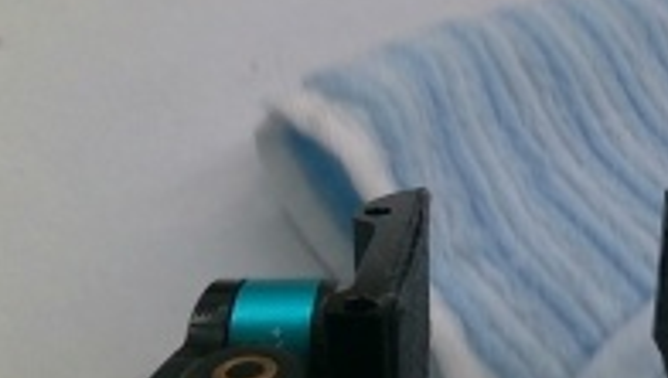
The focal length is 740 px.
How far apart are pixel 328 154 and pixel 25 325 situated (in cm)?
5.6

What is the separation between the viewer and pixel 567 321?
0.416 ft

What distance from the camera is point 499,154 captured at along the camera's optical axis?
160mm

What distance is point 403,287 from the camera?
77 millimetres

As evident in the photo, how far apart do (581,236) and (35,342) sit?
102mm

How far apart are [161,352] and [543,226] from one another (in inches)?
3.01

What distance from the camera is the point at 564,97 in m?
0.172

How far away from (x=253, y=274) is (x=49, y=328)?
34 millimetres

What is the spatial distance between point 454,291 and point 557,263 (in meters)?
0.026

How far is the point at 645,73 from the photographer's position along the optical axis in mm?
184

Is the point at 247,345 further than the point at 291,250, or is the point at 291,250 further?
the point at 291,250

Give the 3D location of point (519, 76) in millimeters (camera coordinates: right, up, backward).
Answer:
(44, 27, -170)

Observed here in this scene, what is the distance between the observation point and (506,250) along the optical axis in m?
0.143

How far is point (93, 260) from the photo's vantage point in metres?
0.140

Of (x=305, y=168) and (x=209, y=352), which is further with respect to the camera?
(x=305, y=168)

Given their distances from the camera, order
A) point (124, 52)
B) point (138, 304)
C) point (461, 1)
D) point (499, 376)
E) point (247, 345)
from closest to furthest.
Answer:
1. point (247, 345)
2. point (499, 376)
3. point (138, 304)
4. point (124, 52)
5. point (461, 1)

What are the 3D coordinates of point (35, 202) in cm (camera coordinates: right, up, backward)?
(-5.3, -0.3, -14.6)

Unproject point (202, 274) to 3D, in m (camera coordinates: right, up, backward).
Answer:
(-0.023, -0.016, -0.140)

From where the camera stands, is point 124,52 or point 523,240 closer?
point 523,240

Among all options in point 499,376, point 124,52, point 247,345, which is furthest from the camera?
point 124,52

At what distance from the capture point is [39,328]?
13.1 centimetres

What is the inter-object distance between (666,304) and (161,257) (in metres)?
0.088

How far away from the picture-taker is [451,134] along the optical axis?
0.160 metres
